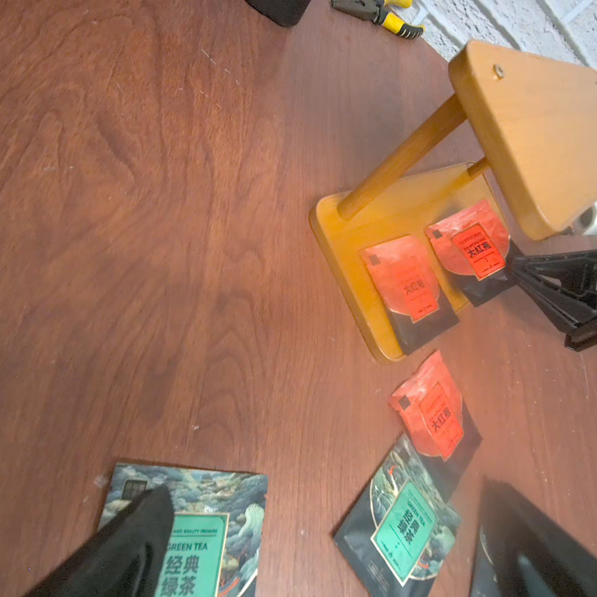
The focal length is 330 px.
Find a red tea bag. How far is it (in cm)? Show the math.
Position in the image: (418, 305)
Edges: (389, 241), (431, 339)
Apparent size = sqrt((431 - 389)^2 + (339 - 241)^2) = 107 px
True size: about 8.8 cm
Distance from the camera = focal length * true size / apparent size = 330 * 8.8 / 107 = 27.1 cm
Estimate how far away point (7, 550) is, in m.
0.136
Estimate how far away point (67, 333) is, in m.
0.167
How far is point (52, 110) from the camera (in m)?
0.192
